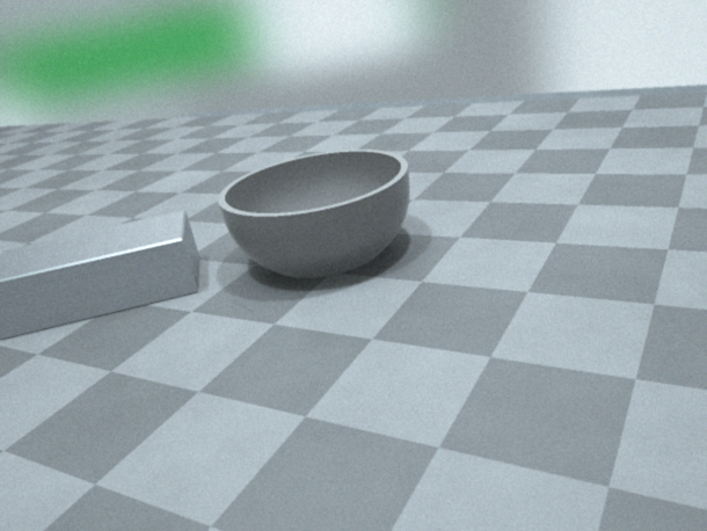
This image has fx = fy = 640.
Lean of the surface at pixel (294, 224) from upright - 2°
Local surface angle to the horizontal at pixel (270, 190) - 82°
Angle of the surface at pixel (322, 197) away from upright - 26°
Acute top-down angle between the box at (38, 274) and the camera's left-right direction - 12°
